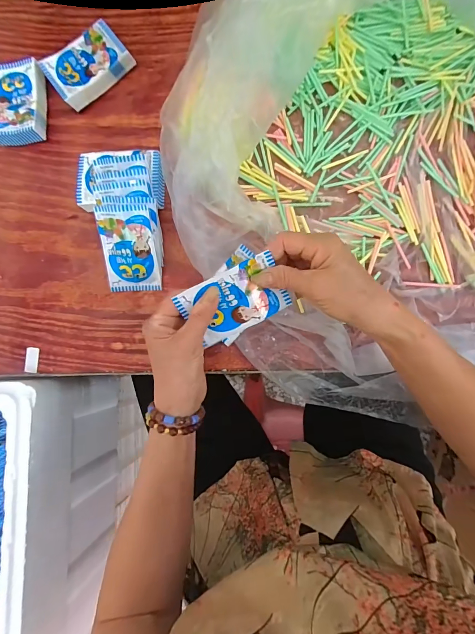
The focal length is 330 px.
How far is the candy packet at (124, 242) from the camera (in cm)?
39.9
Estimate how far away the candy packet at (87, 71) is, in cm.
44.6
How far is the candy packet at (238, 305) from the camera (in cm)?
32.3
